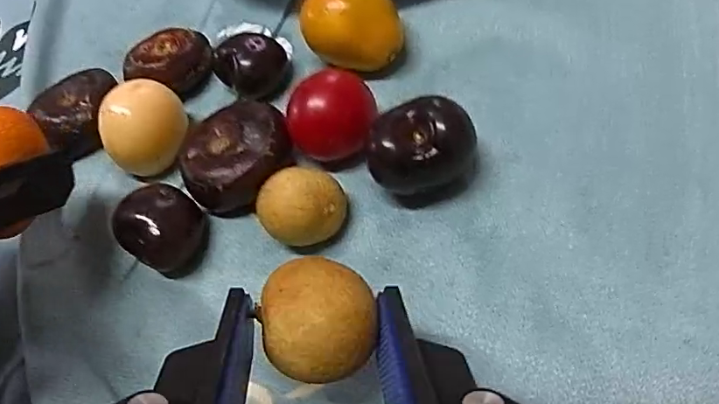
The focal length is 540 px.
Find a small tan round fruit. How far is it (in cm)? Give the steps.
Location: (317, 313)
Endpoints: (317, 257), (317, 382)
Size in pixels = 382 − 257 = 125 px
Actual size ≈ 2.7 cm
Distance from the camera = focal length × actual size ÷ size in pixels = 540 × 2.7 ÷ 125 = 11.7 cm
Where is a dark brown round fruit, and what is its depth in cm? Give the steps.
Location: (229, 155)
Endpoints: (194, 198), (272, 107)
Size in pixels = √((272 − 194)² + (198 − 107)²) = 120 px
Actual size ≈ 4.2 cm
Distance from the camera = focal length × actual size ÷ size in pixels = 540 × 4.2 ÷ 120 = 18.9 cm
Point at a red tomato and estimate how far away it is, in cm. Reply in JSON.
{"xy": [331, 112], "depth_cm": 17.8}
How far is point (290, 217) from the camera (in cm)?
16.2
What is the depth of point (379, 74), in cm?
21.2
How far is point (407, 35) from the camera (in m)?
0.218
